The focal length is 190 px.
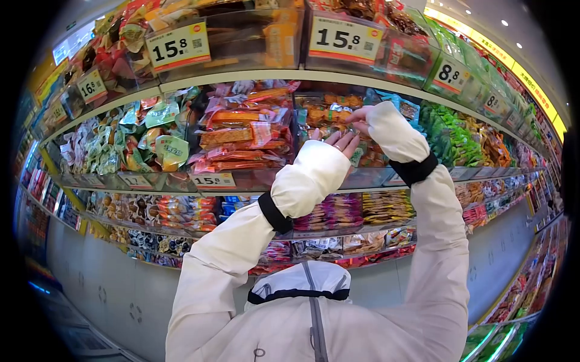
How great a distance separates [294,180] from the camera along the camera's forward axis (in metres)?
0.254

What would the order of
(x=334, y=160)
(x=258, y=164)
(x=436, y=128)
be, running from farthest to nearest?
1. (x=436, y=128)
2. (x=258, y=164)
3. (x=334, y=160)

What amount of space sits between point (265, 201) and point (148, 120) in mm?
305

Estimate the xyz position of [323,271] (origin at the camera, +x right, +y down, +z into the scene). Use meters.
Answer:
(0.090, 0.288, 0.491)

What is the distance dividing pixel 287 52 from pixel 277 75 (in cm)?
20.4

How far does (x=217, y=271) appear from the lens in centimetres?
24.1

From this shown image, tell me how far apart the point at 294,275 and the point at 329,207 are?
0.226 m

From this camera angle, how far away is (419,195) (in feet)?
0.823

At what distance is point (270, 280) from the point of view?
460 mm

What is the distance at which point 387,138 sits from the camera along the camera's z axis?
0.261m

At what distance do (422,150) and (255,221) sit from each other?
0.893ft

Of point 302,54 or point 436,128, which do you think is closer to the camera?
point 302,54

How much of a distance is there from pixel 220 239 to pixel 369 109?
321 millimetres

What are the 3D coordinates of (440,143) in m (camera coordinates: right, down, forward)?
(0.443, -0.093, 0.426)

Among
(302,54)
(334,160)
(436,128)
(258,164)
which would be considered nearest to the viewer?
(302,54)

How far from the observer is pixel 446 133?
396 mm

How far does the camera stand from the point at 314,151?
293 mm

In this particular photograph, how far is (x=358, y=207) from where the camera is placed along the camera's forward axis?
0.537 metres

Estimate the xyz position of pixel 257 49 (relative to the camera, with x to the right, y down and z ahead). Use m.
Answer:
(-0.045, -0.156, 0.193)

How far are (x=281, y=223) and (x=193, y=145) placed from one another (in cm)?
24.4

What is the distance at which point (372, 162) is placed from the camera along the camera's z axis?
1.187ft

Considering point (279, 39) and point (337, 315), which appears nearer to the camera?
point (279, 39)
